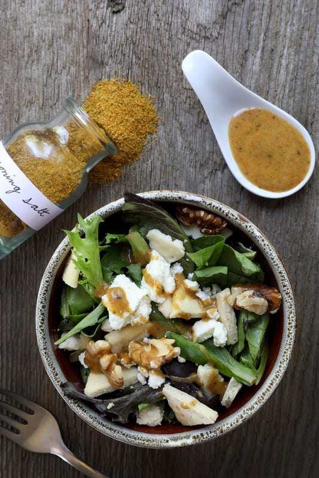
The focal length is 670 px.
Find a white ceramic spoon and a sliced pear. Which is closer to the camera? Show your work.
White ceramic spoon: at (230, 103), depth ≈ 46.6 cm
Sliced pear: at (188, 407), depth ≈ 38.4 cm
Comparison: 38.4 < 46.6
Answer: sliced pear
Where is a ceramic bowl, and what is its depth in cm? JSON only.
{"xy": [244, 397], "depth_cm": 40.6}
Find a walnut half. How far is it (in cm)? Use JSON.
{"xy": [255, 298], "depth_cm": 39.3}
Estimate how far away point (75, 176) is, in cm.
44.9
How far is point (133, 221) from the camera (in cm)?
41.3
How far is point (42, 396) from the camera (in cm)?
47.6
